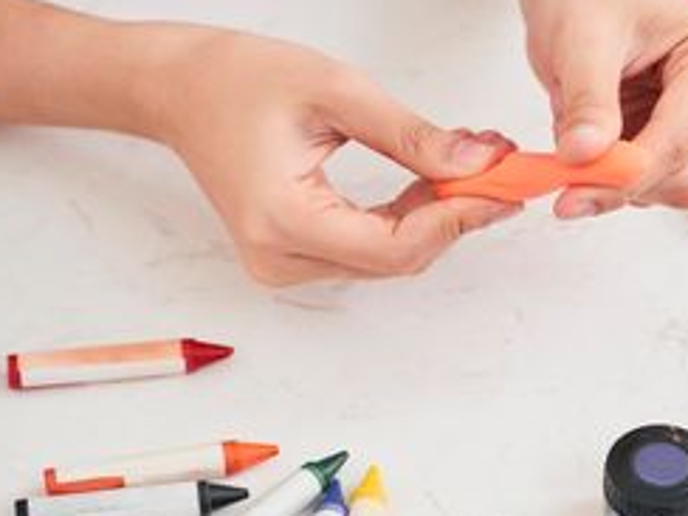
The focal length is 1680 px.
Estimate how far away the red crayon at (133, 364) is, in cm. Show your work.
Opposite edges: (5, 372), (233, 352)
Physical size ≈ 12.8 cm
Size in pixels = √((233 − 5)² + (372 − 352)²) = 229 px
Distance = focal length × physical size ÷ size in pixels = 1680 × 12.8 ÷ 229 = 93.9 cm
